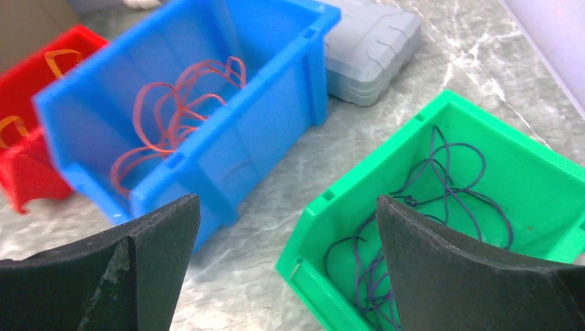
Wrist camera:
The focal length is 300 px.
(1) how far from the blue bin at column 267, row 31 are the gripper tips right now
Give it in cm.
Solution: 21.6 centimeters
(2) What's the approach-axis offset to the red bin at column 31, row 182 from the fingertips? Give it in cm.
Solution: 8.4 centimeters
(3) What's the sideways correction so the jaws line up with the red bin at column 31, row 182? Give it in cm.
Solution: Left 24.6 centimeters
